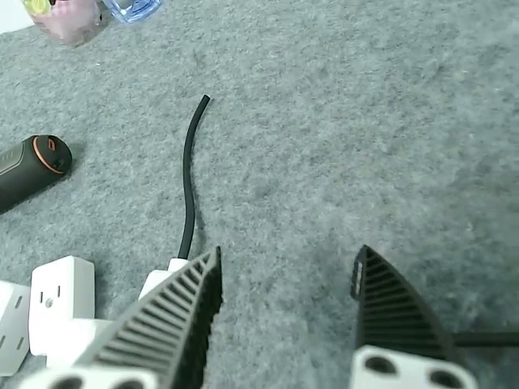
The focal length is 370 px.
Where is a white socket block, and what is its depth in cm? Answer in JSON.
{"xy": [13, 295], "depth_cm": 20.7}
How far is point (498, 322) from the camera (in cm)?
14.4
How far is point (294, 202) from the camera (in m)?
0.203
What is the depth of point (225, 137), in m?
0.246
